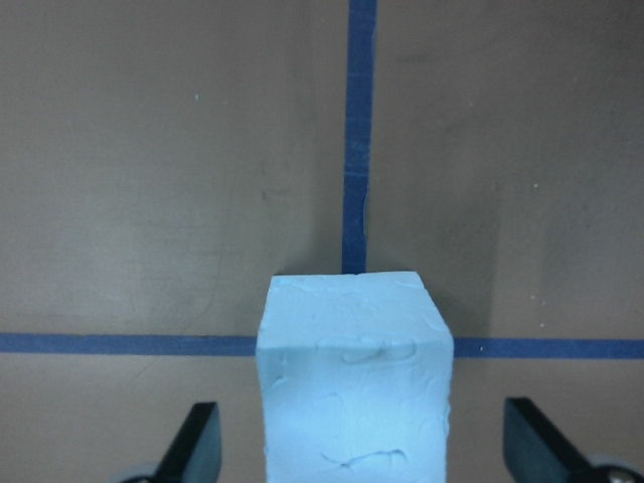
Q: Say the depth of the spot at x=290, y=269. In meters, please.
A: 0.196 m.
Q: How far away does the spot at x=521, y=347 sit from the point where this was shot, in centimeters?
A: 20.8 cm.
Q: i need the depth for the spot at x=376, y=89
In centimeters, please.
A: 17.5 cm.
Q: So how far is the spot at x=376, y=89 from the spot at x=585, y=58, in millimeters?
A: 78 mm.
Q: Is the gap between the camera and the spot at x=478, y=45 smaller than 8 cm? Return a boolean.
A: False
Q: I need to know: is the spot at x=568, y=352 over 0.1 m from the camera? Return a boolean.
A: True
